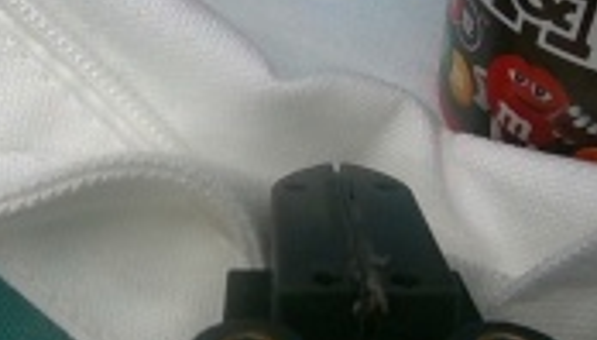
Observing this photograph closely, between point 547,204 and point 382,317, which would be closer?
point 382,317

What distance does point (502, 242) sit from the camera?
0.097 m

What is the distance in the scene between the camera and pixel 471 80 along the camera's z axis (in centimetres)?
12.9

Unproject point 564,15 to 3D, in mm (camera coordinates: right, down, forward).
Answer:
(36, -21, 104)

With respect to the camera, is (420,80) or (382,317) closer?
(382,317)

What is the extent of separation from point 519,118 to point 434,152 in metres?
0.021

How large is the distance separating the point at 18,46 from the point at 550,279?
0.080 m

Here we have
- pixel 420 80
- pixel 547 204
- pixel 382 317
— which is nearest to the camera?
pixel 382 317

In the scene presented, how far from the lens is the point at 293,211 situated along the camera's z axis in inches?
3.52

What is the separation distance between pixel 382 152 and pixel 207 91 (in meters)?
0.027

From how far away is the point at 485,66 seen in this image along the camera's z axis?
121mm

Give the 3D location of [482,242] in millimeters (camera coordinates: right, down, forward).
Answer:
(24, 9, 98)

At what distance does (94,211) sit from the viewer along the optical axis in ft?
0.290

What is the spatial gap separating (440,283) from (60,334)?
0.183 feet

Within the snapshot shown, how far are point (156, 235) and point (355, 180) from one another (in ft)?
0.085

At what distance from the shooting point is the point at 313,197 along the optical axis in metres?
0.092

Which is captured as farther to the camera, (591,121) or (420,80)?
(420,80)

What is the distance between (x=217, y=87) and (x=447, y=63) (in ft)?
0.207

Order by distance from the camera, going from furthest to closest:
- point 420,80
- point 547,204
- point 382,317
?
point 420,80 → point 547,204 → point 382,317

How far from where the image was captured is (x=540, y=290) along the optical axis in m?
0.090

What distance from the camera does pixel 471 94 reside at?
0.432 feet

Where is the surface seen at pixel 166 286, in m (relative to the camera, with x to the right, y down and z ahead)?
(-0.017, 0.015, 0.094)

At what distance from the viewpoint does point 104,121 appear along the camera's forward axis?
9.3cm
